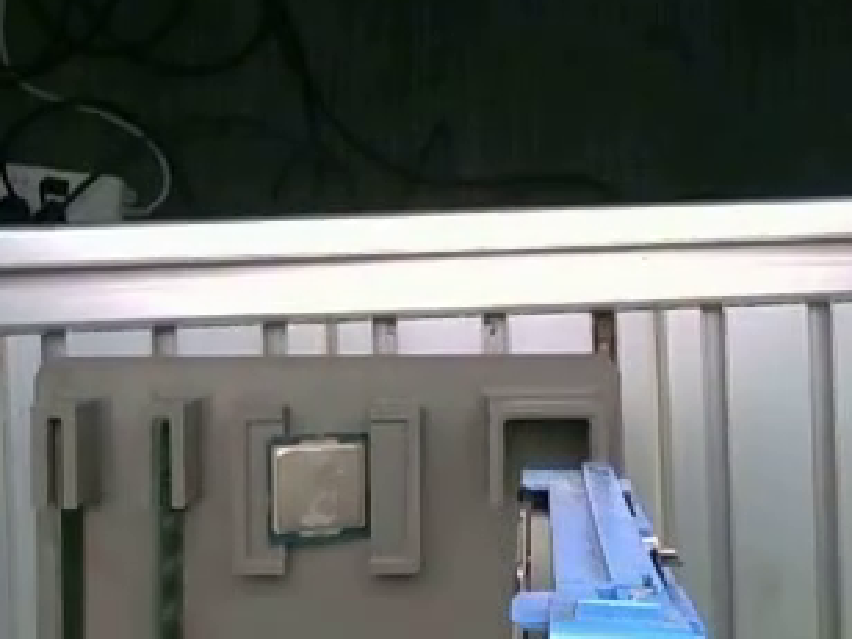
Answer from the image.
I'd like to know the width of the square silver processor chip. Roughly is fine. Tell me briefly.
32 mm, roughly.
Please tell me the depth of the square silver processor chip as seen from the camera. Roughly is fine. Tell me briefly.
Depth: 372 mm.
